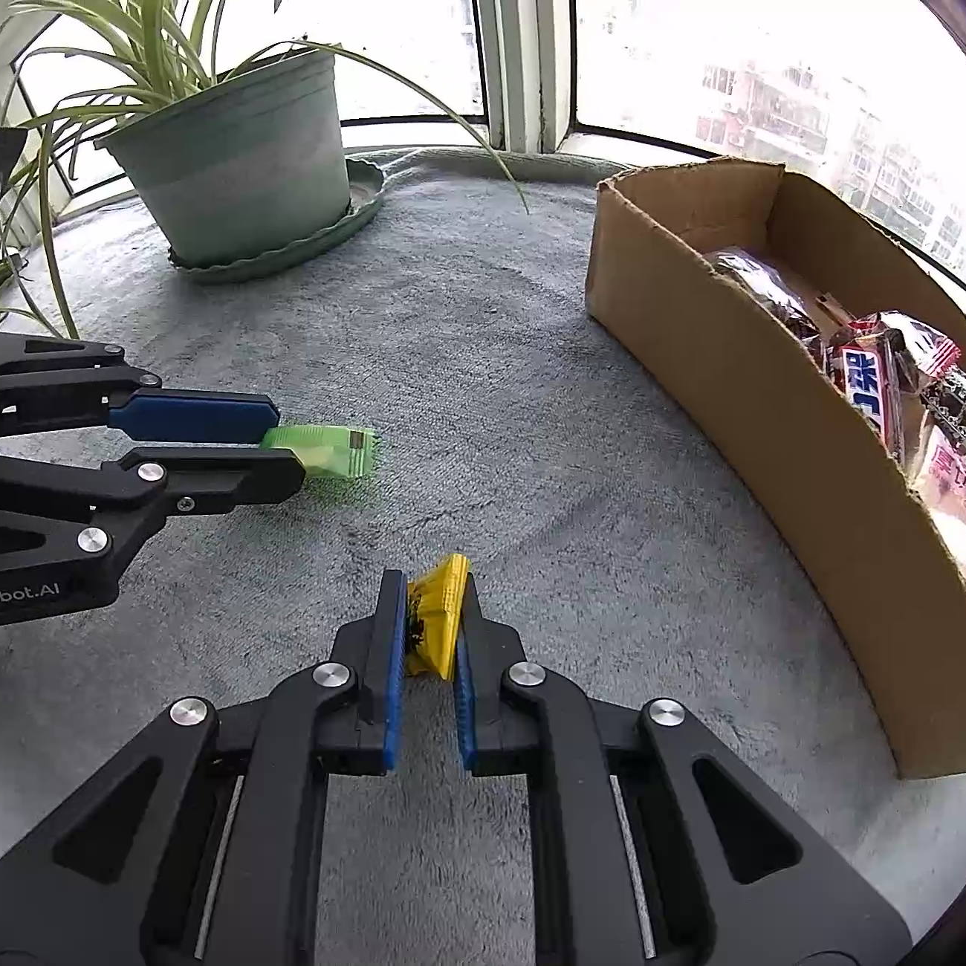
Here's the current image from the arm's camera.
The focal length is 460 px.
Q1. depth of the potted plant at (234, 159)
(in m) Tell me briefly.
A1. About 0.173 m from the camera.

Q2. If you measured the green packet at (329, 451) with a tape, what would you get along its longest side (m)? Tell me briefly.
A2. Around 0.040 m long.

